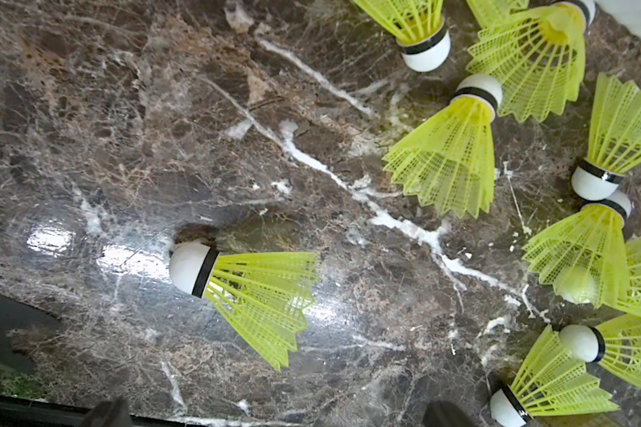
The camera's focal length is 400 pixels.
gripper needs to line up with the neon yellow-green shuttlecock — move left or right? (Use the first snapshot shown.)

right

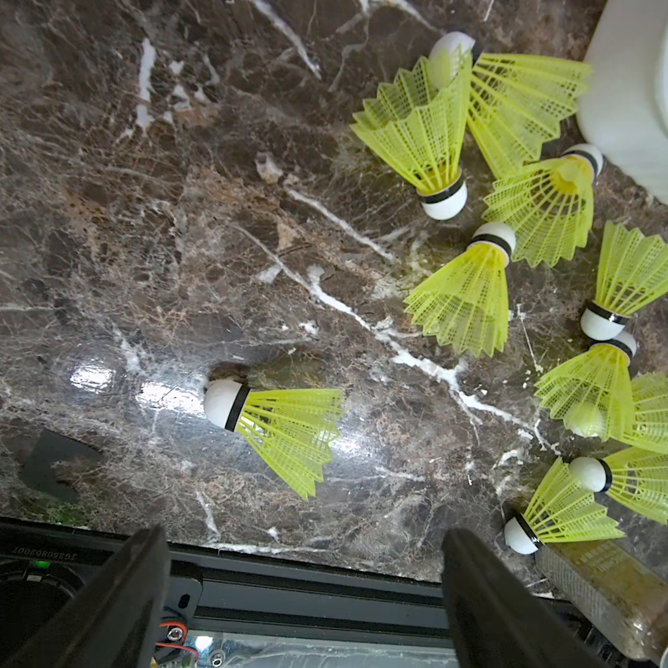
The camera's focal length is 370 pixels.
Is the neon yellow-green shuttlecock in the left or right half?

right

